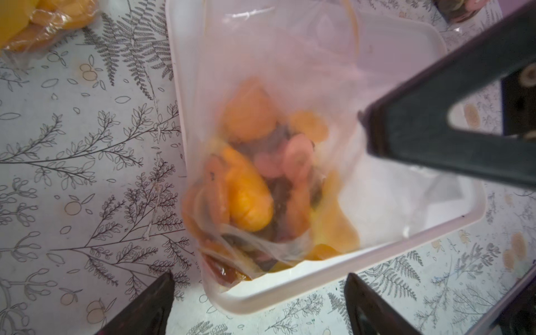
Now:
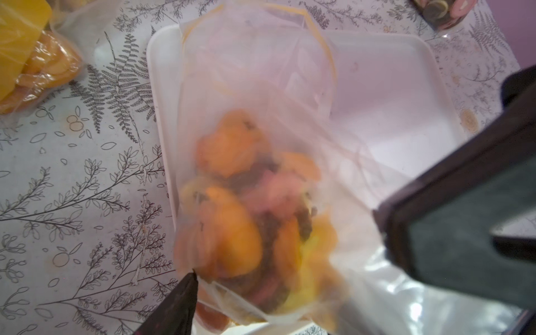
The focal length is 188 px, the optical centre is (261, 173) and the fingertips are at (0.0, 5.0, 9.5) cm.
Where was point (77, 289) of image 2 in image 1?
[89, 238]
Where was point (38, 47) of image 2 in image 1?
out of view
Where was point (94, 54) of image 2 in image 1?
[109, 2]
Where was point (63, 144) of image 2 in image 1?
[76, 92]
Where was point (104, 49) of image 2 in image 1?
[120, 0]
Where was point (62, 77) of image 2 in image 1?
[78, 20]
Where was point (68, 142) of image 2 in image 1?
[81, 91]
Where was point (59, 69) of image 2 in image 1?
[75, 10]
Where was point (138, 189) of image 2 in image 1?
[151, 147]
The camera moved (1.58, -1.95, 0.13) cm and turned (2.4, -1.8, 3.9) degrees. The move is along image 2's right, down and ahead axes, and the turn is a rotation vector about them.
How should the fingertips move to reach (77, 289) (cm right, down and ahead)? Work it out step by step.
Same point in image 1: (89, 238)
Lens distortion: small, but non-square pixels can throw off triangulation
Depth ≈ 12.8 cm
Right of the camera ≈ -12.6 cm
Down from the camera ≈ 7.4 cm
From the fingertips = (right, down, depth) - fingertips = (-12.6, 7.4, 12.8) - (0.0, 5.0, 9.5) = (-12.6, 2.4, 3.3) cm
Between the fingers? no
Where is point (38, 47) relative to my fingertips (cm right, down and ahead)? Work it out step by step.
Same point in image 1: out of view, so can't triangulate
Depth ≈ 12.5 cm
Right of the camera ≈ -14.8 cm
Down from the camera ≈ -8.0 cm
From the fingertips = (right, down, depth) - fingertips = (-14.8, -8.0, 12.5) - (0.0, 5.0, 9.5) = (-14.8, -13.0, 3.0) cm
Between the fingers? no
